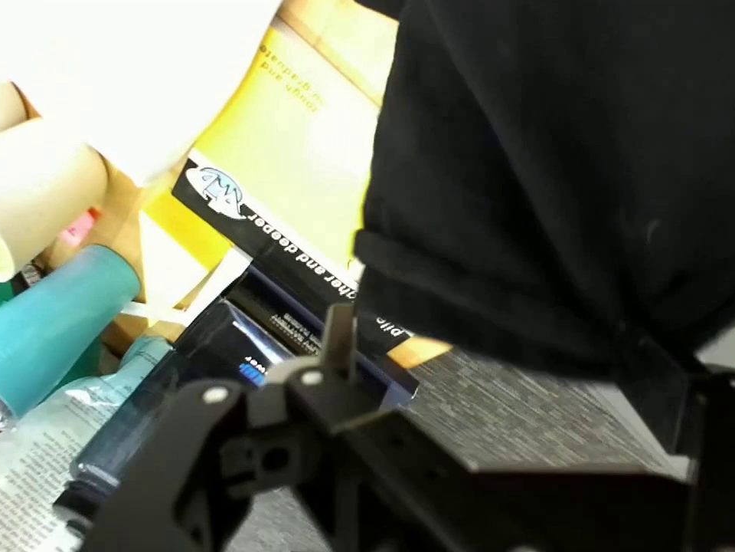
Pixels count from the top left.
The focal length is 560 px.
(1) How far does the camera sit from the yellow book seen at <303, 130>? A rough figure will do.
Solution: The yellow book seen at <303, 130> sits about 383 mm away.
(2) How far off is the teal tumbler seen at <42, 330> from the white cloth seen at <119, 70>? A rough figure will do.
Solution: Straight line: 269 mm.
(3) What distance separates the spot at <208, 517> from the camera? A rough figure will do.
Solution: Close to 92 mm.
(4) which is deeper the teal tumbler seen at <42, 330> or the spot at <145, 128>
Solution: The teal tumbler seen at <42, 330> lies farther out.
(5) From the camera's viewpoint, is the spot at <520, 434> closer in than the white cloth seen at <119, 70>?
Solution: No
